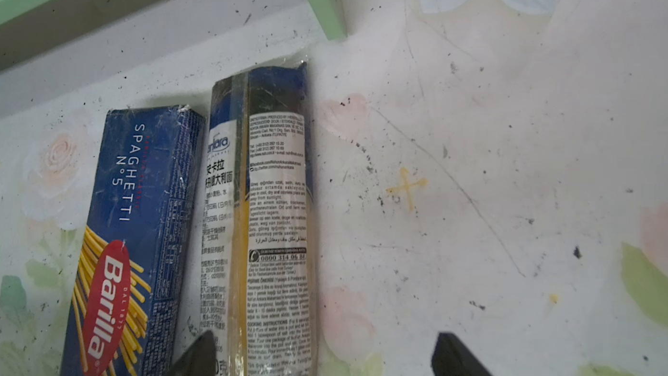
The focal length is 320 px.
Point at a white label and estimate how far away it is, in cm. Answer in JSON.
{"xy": [278, 278], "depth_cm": 18.7}
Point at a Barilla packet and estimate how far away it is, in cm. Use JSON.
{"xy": [116, 361], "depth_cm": 21.2}
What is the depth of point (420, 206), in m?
0.201
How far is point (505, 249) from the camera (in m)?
0.183
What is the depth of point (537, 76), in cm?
19.6
